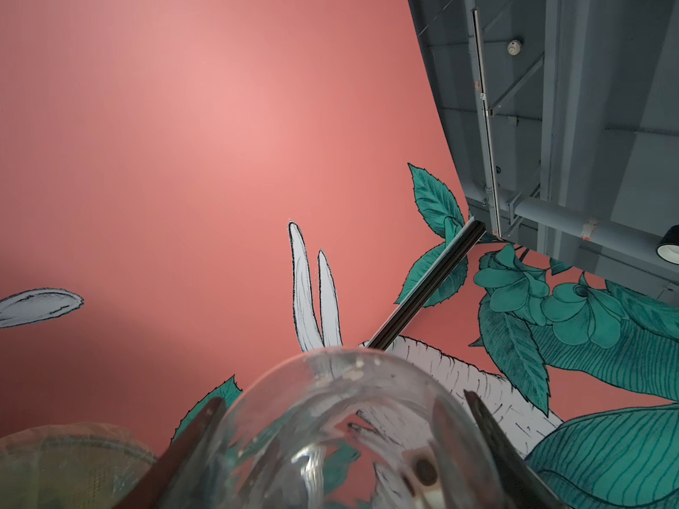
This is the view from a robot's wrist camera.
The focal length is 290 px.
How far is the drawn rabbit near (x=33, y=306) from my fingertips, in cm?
Around 43.8 centimetres, I'd say.
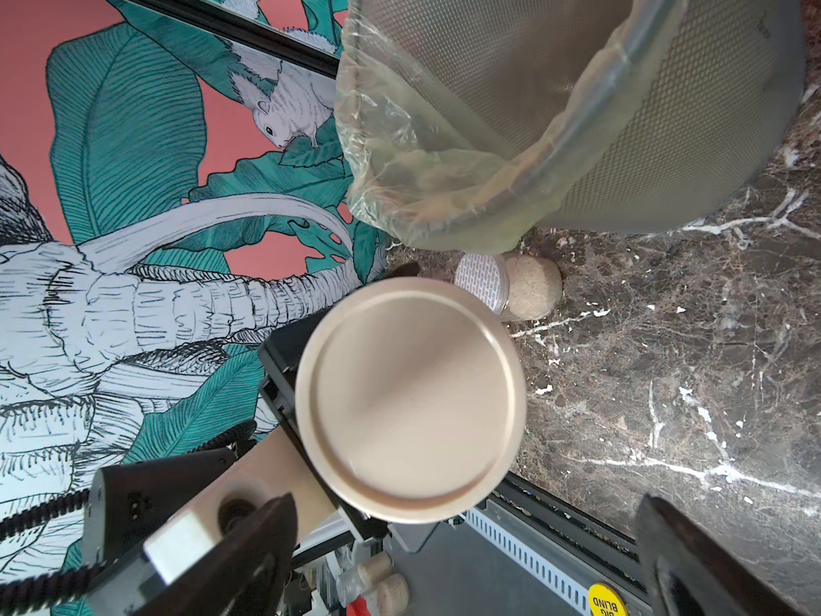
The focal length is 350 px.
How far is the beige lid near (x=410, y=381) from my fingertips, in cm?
Around 4.4 centimetres, I'd say.
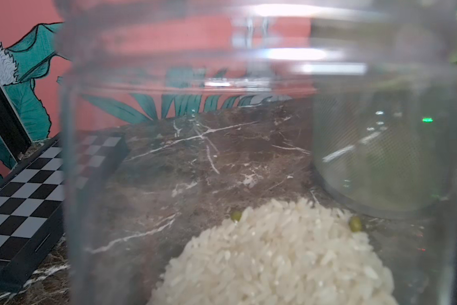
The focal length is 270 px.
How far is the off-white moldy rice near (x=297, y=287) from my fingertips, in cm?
Around 4.5 centimetres, I'd say.
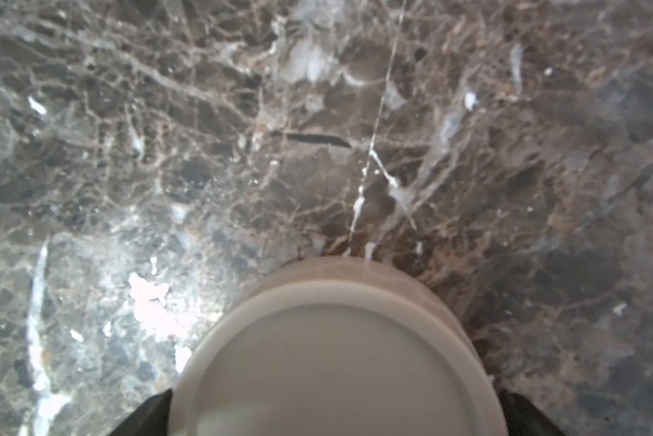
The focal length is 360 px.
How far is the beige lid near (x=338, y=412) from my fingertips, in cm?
Around 2.0 centimetres, I'd say.
